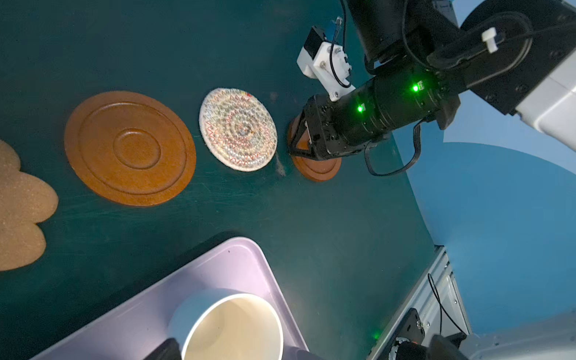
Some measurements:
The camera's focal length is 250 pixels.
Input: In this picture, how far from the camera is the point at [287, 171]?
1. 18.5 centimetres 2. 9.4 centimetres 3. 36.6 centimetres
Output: 3.
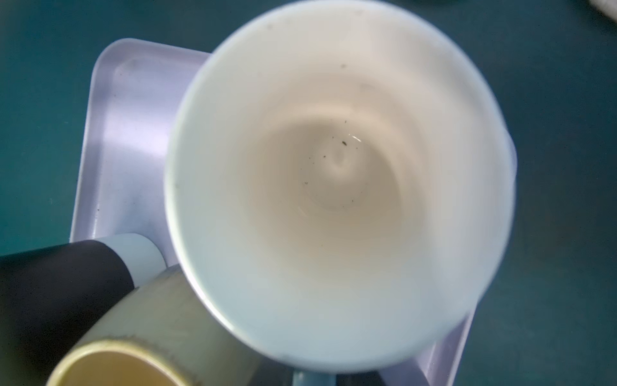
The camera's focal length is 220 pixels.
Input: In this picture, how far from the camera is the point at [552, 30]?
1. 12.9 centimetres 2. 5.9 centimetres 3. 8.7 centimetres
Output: 1.
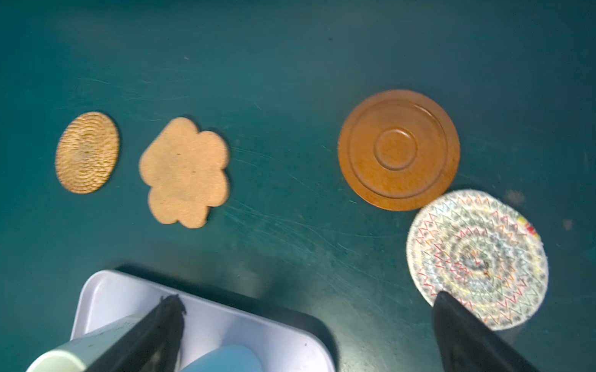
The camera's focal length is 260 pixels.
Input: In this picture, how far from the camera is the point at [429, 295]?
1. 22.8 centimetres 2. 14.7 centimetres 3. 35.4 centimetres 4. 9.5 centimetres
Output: 1.
